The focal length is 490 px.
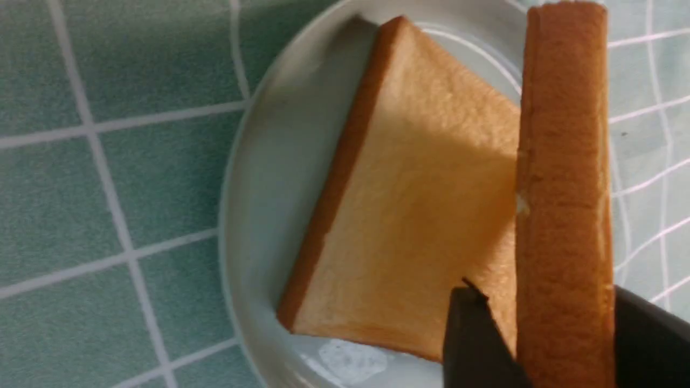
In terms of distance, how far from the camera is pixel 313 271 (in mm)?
154

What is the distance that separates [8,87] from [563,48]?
13.5cm

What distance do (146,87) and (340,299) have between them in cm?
8.8

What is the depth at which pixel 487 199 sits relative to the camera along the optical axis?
185 millimetres

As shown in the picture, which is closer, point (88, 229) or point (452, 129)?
point (88, 229)

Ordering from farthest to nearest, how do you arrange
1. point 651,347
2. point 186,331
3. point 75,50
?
point 186,331
point 75,50
point 651,347

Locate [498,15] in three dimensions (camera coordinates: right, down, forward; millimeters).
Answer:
(62, -76, 200)

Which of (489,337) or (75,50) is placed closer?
(489,337)

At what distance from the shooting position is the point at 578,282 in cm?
9.4

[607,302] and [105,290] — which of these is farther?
[105,290]

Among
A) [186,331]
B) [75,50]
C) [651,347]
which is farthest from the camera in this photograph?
[186,331]

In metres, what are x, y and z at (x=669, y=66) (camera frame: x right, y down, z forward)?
(0.183, -0.076, 0.278)

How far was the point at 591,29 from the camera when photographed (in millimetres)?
106

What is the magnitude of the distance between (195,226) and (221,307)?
0.029 m

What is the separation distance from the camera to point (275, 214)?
162 millimetres

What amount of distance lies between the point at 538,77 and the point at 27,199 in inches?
5.22

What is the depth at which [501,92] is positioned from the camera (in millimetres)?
206

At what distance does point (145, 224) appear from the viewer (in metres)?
0.146

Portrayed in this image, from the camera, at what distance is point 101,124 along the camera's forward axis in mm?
138

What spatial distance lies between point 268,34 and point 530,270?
0.110 meters

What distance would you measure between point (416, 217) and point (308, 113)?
2.04 inches

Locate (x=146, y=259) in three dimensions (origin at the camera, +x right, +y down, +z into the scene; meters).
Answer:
(-0.061, 0.018, 0.148)

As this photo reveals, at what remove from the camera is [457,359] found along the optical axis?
0.088m
